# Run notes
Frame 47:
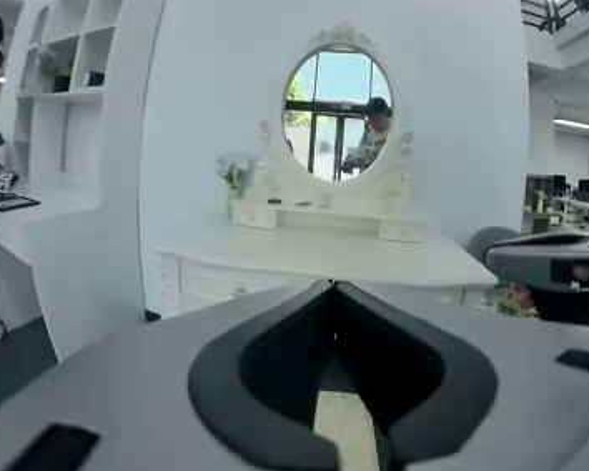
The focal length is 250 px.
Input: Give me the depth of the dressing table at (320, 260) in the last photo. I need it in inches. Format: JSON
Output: {"result_in": 28.0}
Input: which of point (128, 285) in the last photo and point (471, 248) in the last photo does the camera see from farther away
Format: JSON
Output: {"result": "point (128, 285) in the last photo"}
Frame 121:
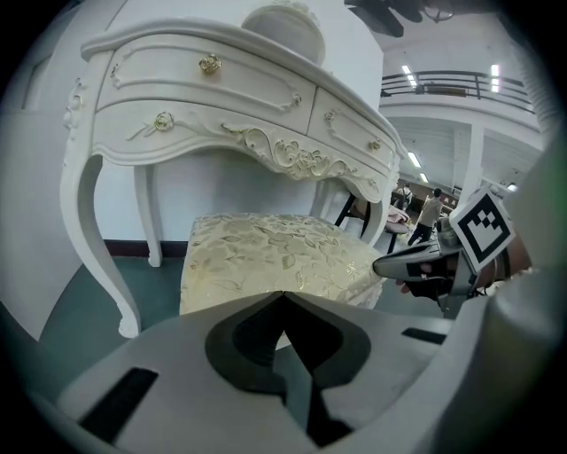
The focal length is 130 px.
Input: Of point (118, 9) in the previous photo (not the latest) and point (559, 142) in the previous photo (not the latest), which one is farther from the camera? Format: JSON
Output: {"result": "point (559, 142) in the previous photo (not the latest)"}
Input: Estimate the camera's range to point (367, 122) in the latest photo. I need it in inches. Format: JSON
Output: {"result_in": 10.4}
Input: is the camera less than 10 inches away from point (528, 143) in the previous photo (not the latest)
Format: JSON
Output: {"result": false}
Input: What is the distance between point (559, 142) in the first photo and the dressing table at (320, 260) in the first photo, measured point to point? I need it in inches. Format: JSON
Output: {"result_in": 188.6}
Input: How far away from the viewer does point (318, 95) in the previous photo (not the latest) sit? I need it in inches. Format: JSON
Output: {"result_in": 35.2}
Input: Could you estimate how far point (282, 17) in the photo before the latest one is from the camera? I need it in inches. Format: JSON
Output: {"result_in": 31.8}
